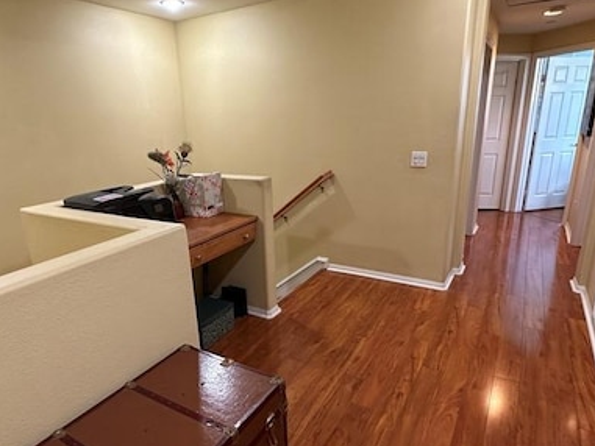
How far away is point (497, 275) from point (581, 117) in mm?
2995

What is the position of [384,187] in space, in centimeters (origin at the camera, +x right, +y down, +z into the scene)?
(69, -27, 337)

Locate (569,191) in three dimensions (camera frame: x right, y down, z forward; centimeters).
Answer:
(328, -37, 522)

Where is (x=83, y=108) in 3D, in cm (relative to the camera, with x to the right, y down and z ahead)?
(-174, -92, 322)

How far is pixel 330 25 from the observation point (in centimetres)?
329

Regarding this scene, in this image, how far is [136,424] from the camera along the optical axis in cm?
115

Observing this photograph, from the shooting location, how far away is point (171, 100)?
13.3 ft

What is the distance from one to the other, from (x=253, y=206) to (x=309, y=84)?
140 centimetres

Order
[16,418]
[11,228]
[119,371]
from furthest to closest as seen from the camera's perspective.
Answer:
1. [11,228]
2. [119,371]
3. [16,418]

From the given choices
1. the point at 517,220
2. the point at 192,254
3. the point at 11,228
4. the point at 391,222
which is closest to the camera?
the point at 192,254

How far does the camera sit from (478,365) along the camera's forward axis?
2.32 metres

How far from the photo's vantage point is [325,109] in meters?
3.46

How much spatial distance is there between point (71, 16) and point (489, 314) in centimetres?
379

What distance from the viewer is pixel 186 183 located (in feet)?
8.39

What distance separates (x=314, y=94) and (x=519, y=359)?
7.99ft

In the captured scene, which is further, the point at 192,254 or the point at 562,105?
the point at 562,105

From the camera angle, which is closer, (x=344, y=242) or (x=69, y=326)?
(x=69, y=326)

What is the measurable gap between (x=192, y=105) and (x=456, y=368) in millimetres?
3382

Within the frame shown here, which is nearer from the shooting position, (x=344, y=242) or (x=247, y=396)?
(x=247, y=396)

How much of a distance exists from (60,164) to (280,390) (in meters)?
2.70

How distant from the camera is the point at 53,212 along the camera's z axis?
1785 mm

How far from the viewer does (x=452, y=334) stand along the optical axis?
2646mm

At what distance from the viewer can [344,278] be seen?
3565 millimetres
